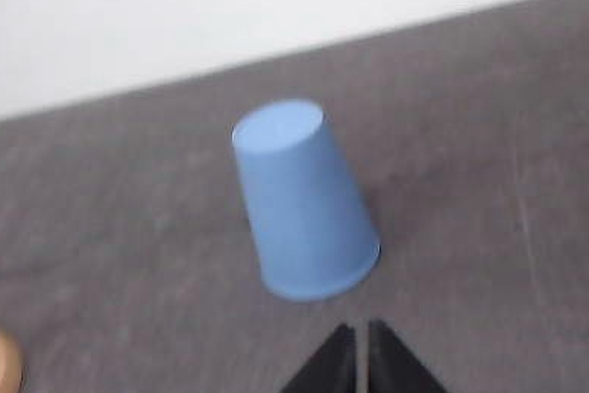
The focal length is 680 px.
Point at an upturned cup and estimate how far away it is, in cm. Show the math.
Pixel: (301, 201)
Opposite edges: (283, 101), (329, 296)
Span in the image = sqrt((329 - 283)^2 + (296 - 101)^2) = 200 px
Real span ≈ 12.6 cm
Depth = focal length * real span / span in the image = 680 * 12.6 / 200 = 42.8 cm
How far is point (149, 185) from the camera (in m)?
0.591
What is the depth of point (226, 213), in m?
0.534
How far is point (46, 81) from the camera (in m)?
0.764
